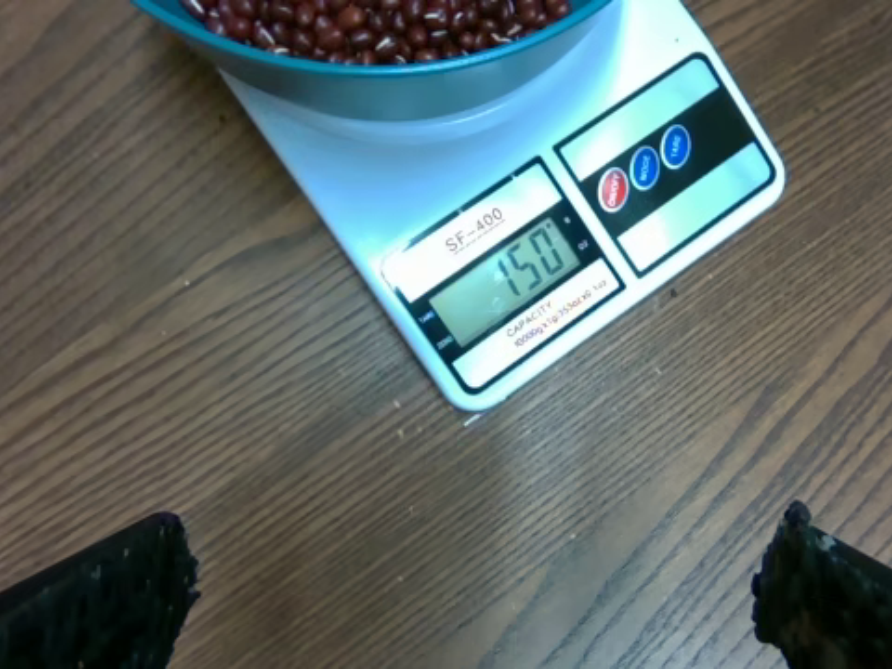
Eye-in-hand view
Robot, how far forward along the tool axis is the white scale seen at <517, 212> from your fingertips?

The along-axis distance from the fingertips to the white scale seen at <517, 212> works out to 13.6 cm.

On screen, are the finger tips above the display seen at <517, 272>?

No.

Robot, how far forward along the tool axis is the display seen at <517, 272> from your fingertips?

The along-axis distance from the fingertips to the display seen at <517, 272> works out to 12.7 cm.

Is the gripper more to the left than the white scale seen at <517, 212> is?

Yes.

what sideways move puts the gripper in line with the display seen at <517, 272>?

The left/right gap between the gripper fingers and the display seen at <517, 272> measures 1.0 cm to the right.

